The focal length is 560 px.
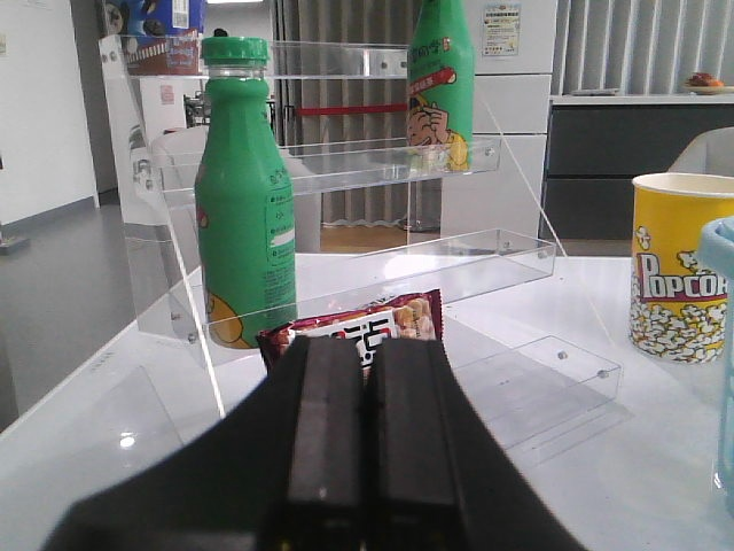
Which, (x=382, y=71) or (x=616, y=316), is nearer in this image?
(x=382, y=71)

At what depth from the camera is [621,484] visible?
0.406 meters

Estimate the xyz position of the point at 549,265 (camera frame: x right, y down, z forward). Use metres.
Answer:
(0.177, 0.015, 0.549)

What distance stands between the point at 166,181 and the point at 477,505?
0.394 metres

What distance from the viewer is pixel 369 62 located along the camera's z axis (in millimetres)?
578

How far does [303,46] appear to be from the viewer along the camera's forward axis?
517 millimetres

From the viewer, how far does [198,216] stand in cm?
38.2

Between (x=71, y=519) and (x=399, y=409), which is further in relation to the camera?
(x=399, y=409)

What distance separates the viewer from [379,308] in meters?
0.397

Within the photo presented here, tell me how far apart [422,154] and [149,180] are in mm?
236

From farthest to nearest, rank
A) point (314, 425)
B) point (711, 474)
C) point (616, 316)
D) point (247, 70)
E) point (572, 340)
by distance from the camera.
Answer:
point (616, 316), point (572, 340), point (711, 474), point (247, 70), point (314, 425)

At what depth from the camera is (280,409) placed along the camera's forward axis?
0.086m

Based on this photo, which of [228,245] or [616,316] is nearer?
[228,245]

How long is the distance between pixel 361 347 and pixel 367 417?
29.4 centimetres

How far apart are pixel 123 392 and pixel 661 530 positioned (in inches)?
18.01

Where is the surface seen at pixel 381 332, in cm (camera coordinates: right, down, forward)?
(0.9, 5.7, 38.8)

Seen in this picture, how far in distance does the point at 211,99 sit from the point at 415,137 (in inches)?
9.55

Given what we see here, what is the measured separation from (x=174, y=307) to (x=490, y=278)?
0.269 metres

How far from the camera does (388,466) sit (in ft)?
0.241

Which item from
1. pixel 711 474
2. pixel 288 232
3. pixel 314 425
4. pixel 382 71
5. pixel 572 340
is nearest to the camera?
pixel 314 425

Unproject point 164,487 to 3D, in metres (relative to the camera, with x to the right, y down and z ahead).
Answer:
(-0.023, 0.027, 0.064)

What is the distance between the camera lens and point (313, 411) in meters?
0.086

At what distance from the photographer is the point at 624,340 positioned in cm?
62.9
